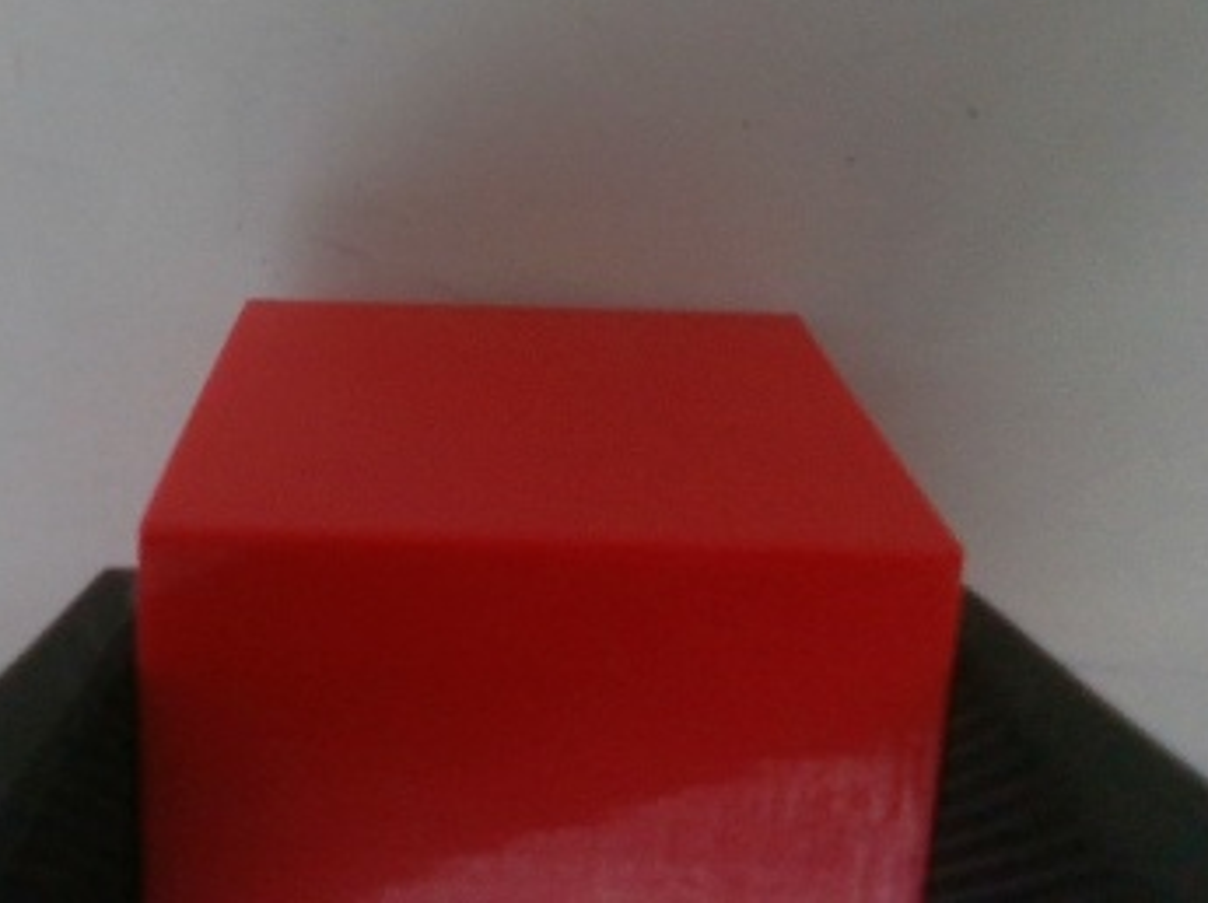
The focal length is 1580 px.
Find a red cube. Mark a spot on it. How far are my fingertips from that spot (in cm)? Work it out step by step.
Where the fingertips would meet: at (509, 707), depth ~ 11.9 cm
Red cube: at (554, 558), depth ~ 9.5 cm
Ahead = object depth - fingertip depth = 9.5 - 11.9 = -2.4 cm
Right of the fingertips ~ 0.1 cm
Down from the fingertips ~ -1.5 cm
Distance = sqrt(ahead**2 + right**2 + down**2) = sqrt((-2.4)**2 + 0.1**2 + (-1.5)**2) = 2.8 cm
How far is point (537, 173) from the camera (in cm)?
13.3
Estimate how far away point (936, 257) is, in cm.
12.9
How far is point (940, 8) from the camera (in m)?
0.13
